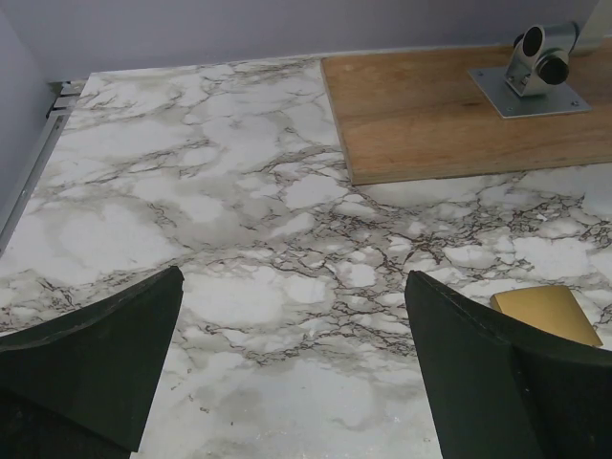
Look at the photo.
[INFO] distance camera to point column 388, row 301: 10.9 in
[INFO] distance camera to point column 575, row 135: 14.7 in
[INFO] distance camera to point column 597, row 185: 13.7 in
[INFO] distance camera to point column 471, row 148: 14.3 in
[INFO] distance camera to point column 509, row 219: 12.8 in
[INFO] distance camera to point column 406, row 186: 13.8 in
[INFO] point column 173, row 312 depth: 5.6 in
